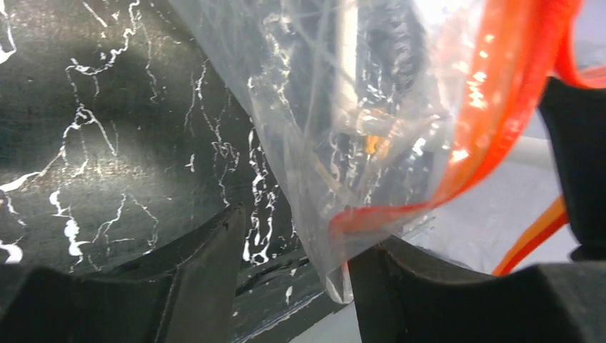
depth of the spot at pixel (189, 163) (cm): 27.5
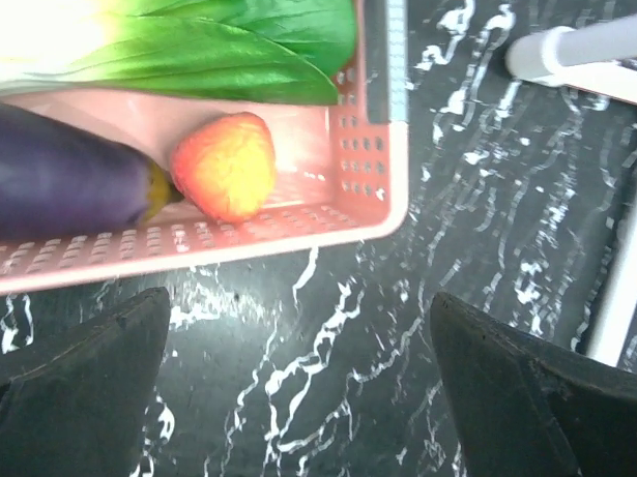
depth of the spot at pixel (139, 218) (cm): 27.3
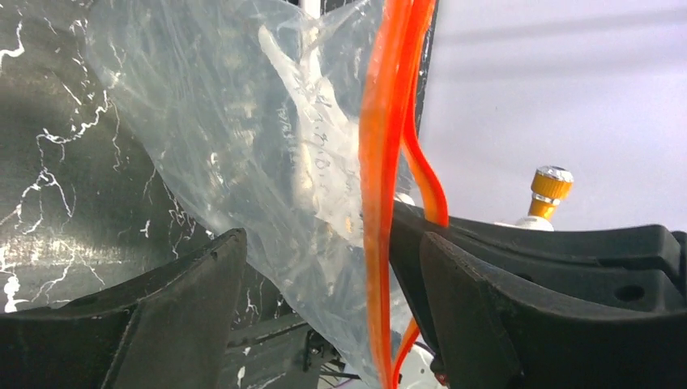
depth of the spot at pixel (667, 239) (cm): 12.7
